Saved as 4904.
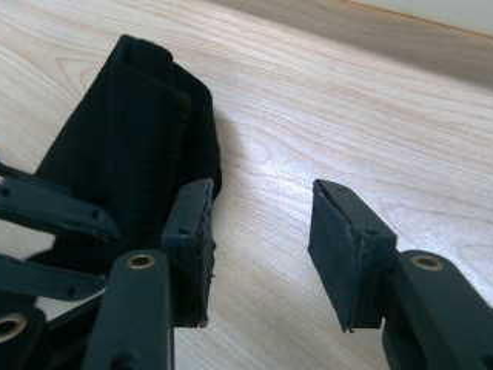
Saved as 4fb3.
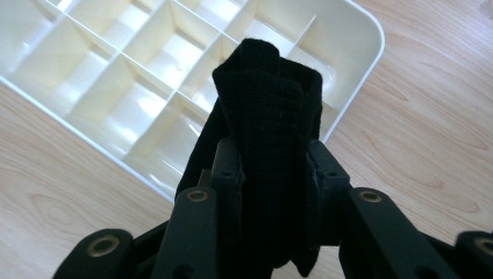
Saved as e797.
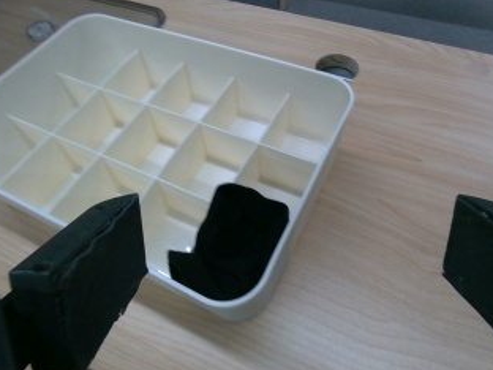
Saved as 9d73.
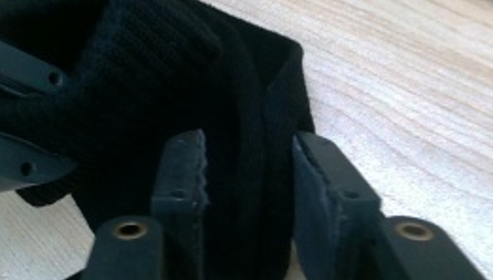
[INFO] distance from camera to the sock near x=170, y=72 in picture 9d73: 9.2 cm
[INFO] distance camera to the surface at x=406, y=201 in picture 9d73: 12.7 cm
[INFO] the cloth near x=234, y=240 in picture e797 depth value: 22.5 cm
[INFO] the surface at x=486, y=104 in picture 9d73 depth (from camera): 13.0 cm
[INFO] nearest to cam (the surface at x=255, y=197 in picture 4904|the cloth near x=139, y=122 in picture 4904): The cloth near x=139, y=122 in picture 4904
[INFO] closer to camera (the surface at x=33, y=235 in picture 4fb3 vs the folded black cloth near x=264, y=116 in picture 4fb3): The folded black cloth near x=264, y=116 in picture 4fb3
